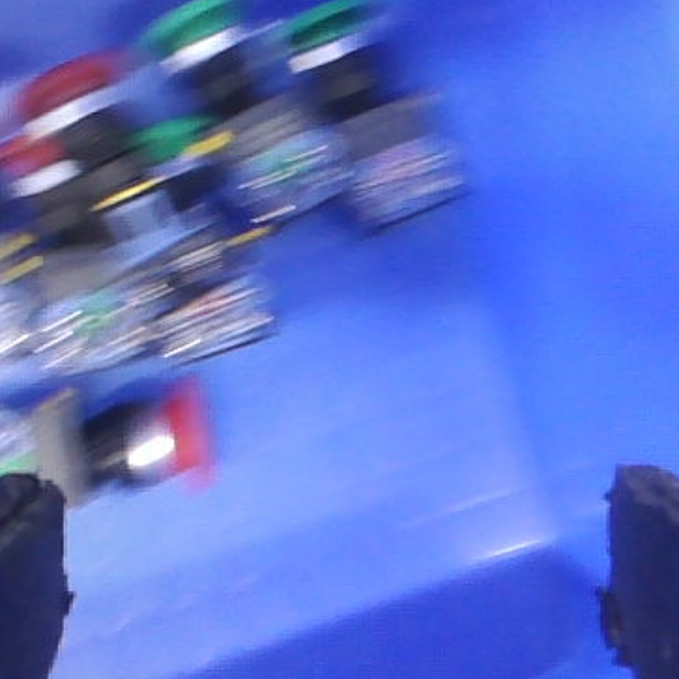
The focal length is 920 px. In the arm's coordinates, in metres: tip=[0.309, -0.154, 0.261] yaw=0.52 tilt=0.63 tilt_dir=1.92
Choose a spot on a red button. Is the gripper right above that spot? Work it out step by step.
Red button: pixel (131, 442)
Going straight down, the gripper lands at: (228, 573)
Offset right in the picture: about -0.035 m
Offset up in the picture: about 0.039 m
Picture right, in the arm's axes = (cos(yaw), sin(yaw)) = (cos(0.52), sin(0.52)) = (0.868, 0.497)
Picture up, in the arm's axes = (-sin(yaw), cos(yaw)) = (-0.497, 0.868)
Move = offset right * picture right + offset up * picture up = -0.035 * (0.868, 0.497) + 0.039 * (-0.497, 0.868) = (-0.050, 0.016) m
Target = tip + move = (0.309, -0.154) + (-0.050, 0.016) = (0.259, -0.138) m
Length of the move = sqrt((-0.050)^2 + 0.016^2) = 0.052 m
Lined up (within 0.02 m)? 0.052 >= 0.02, so no
